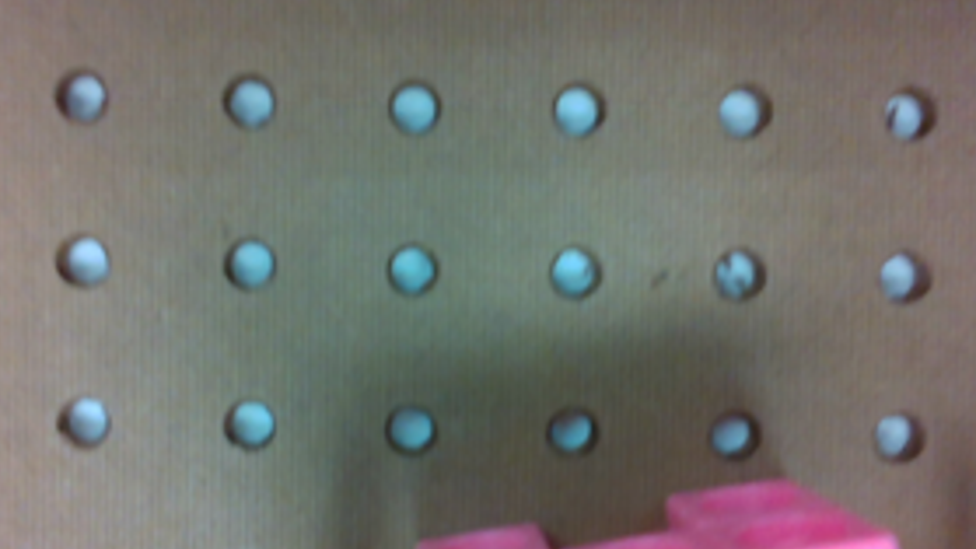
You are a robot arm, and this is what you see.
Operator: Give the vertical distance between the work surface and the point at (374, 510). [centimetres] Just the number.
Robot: 0.0
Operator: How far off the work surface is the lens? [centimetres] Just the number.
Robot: 16.7
